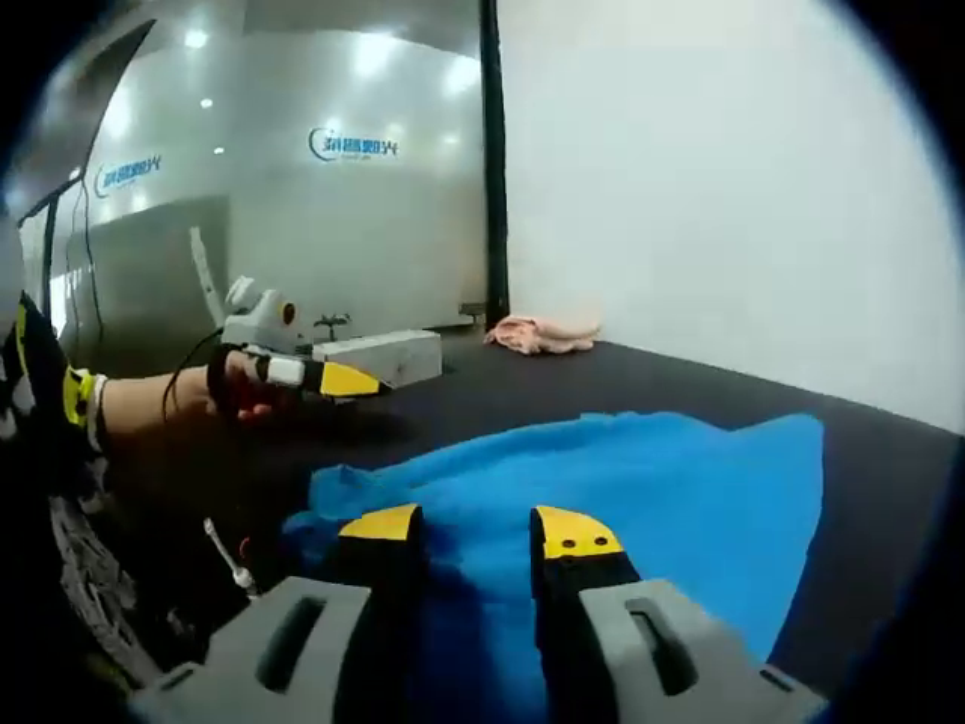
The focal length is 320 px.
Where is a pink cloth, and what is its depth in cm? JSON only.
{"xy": [528, 335], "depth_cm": 58.9}
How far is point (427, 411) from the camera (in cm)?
35.6
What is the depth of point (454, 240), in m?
0.867
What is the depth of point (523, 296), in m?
0.905
